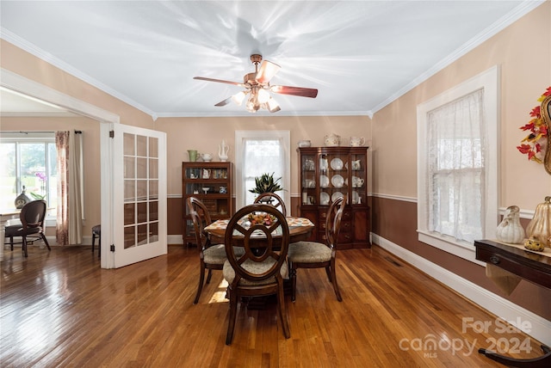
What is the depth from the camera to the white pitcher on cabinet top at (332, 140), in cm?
471.5
